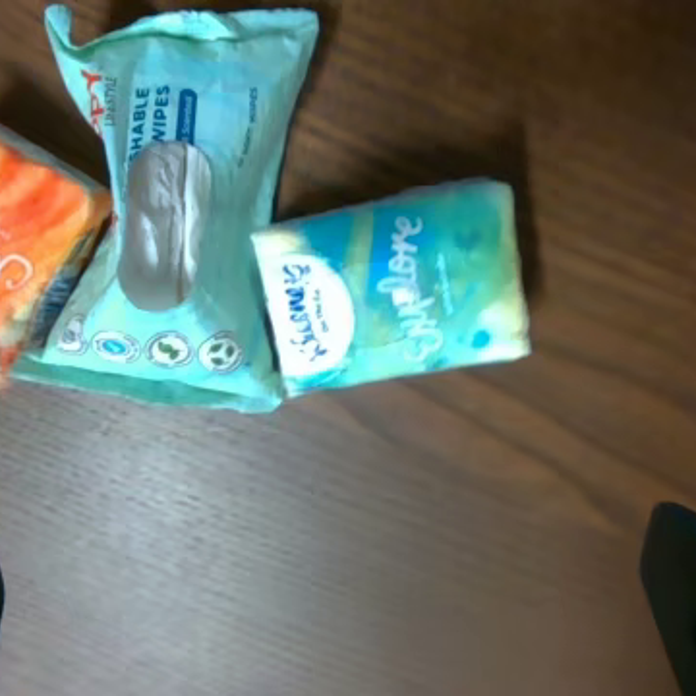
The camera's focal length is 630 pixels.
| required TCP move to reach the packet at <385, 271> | 2.2 centimetres to the right, then 1.7 centimetres up, then 9.6 centimetres forward |
